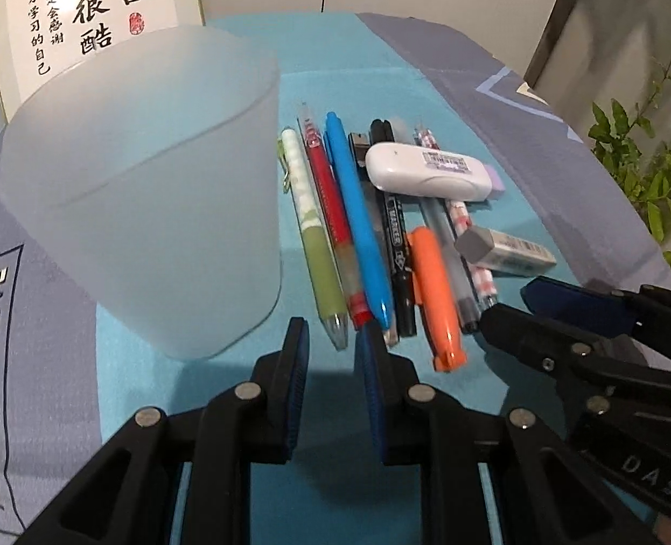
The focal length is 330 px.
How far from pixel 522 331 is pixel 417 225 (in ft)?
0.254

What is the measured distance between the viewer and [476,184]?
0.510 feet

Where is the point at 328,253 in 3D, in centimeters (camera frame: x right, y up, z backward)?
(-0.3, 0.8, -14.3)

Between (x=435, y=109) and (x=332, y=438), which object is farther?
(x=435, y=109)

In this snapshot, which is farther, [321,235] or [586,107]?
[586,107]

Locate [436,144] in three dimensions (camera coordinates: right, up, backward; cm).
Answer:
(6.4, 8.0, -19.1)

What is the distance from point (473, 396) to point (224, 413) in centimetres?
9.9

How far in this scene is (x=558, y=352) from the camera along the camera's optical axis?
3.71 inches

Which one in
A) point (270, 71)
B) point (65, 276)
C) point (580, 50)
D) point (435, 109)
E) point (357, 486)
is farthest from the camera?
point (580, 50)

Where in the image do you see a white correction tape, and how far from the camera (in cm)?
(428, 168), 14.9 cm

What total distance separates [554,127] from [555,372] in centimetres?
27.1

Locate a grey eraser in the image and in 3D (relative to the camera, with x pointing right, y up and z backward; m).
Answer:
(504, 250), at (0.076, 0.009, -0.134)

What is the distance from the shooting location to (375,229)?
15.7 centimetres

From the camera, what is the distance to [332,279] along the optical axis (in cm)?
13.7

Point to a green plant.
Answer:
(661, 163)

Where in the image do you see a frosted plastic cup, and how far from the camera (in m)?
[144, 196], 0.048 m

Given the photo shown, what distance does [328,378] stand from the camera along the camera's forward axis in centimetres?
12.2

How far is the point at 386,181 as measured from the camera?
148 mm

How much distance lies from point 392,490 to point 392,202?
130 mm

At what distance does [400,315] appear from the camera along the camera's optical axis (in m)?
0.134

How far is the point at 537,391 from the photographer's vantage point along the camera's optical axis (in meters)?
0.124
